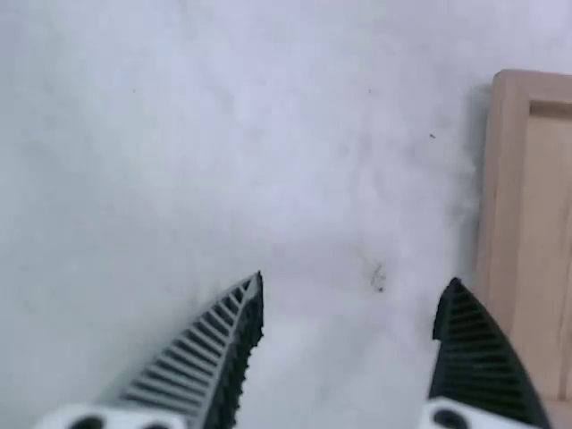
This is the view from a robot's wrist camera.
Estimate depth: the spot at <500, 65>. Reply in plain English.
The distance between the camera and the spot at <500, 65> comes out to 141 mm.
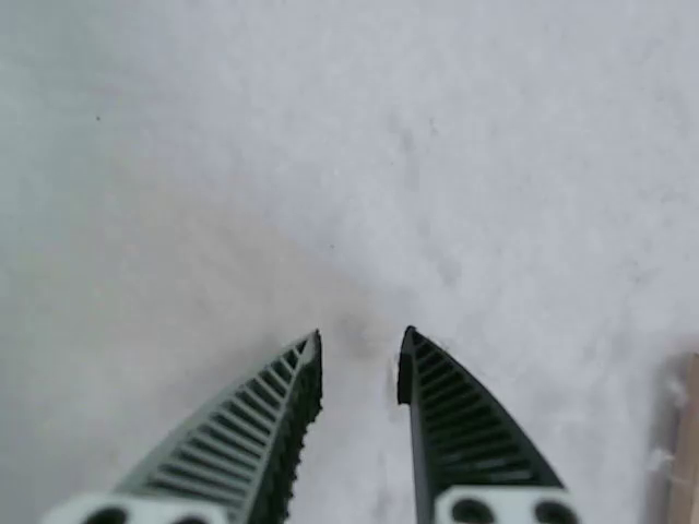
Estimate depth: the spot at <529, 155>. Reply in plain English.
The distance between the camera and the spot at <529, 155> comes out to 130 mm.
